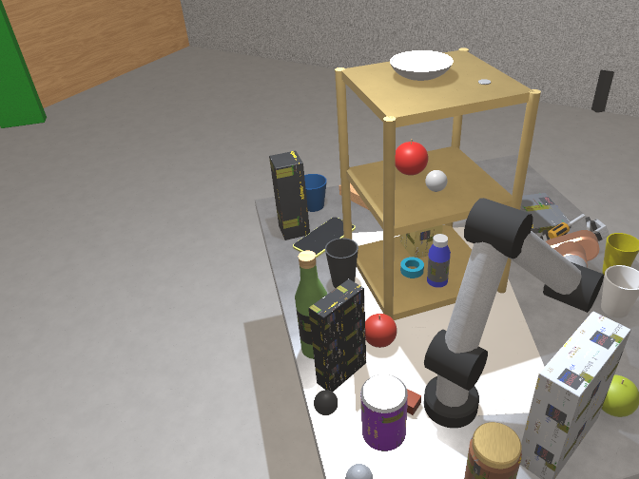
Query: what depth is the ball at column 325, row 402 at
Measure in centimetres.
Result: 94.3
Query: Looking at this photo, what's the depth of point column 507, row 266? Measure in centimetres.
Result: 113.6
Query: From the camera's point of view, which is nearer: point column 621, row 393 or the bottle at column 438, row 261?
Result: point column 621, row 393
Query: I want to know how far the box at column 571, row 394 is from the camera. Measure in centimetres.
Result: 71.3
Query: Can you tell me which is farther away, point column 425, row 224 or point column 313, row 199?
Result: point column 313, row 199
Query: Compute the depth of the cup at column 315, row 194 in camera coordinates. Measure in centimetres.
Result: 144.5
Query: Of point column 469, row 362 and point column 280, row 186, which sits deeper in the scene?
Result: point column 280, row 186
